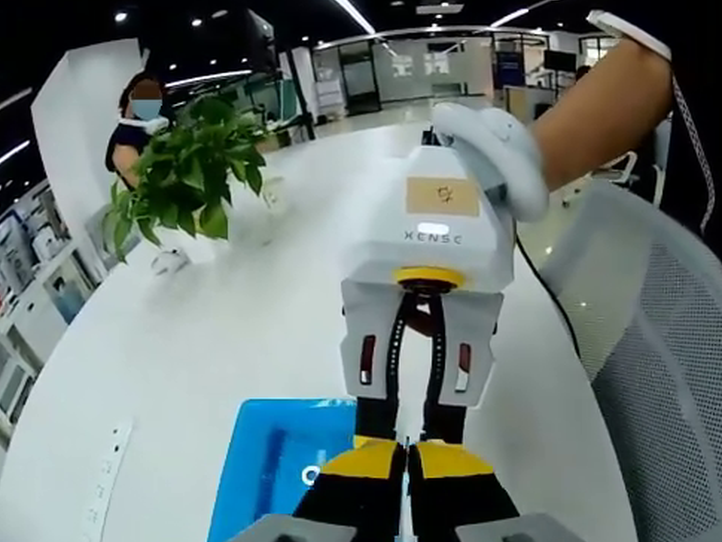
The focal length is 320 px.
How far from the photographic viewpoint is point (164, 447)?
28.5 centimetres

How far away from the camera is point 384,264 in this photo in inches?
4.27

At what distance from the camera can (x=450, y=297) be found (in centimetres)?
15.6

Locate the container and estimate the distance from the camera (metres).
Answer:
(279,465), 0.250 metres

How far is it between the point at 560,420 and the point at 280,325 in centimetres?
36.1

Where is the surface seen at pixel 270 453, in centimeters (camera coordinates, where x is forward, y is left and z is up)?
(26.1, 9.5, -17.3)

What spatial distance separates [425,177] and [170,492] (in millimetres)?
381

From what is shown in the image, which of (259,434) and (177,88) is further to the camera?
(177,88)

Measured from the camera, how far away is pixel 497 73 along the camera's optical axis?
4.613m

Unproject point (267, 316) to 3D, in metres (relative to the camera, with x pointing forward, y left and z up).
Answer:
(0.446, 0.139, -0.064)

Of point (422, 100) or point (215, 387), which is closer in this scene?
point (215, 387)

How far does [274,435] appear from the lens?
10.86 inches

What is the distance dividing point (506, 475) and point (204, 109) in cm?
72.4

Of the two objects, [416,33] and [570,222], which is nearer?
[570,222]

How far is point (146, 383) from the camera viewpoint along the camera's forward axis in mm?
381

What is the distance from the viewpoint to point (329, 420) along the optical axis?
0.255 m

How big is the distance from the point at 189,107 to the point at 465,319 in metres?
0.623

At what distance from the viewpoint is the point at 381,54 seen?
525.8 centimetres
